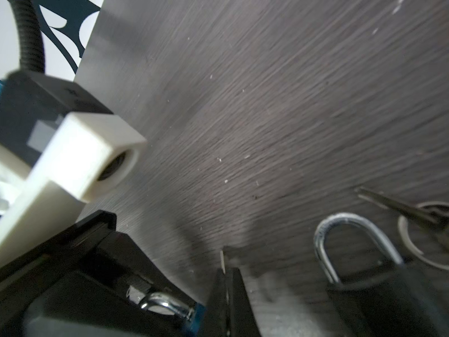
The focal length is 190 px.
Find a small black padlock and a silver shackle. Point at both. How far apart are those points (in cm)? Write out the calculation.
Small black padlock: pixel (386, 301), depth ≈ 6.4 cm
Silver shackle: pixel (338, 219), depth ≈ 8.1 cm
Offset across the image ≈ 2.2 cm
Depth offset = 8.1 - 6.4 = 1.7 cm
Straight-line distance = sqrt(offset across the image^2 + depth offset^2) = sqrt(2.2^2 + 1.7^2) = 2.8 cm
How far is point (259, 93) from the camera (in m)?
0.110
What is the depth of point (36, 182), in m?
0.071
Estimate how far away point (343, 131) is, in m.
0.083
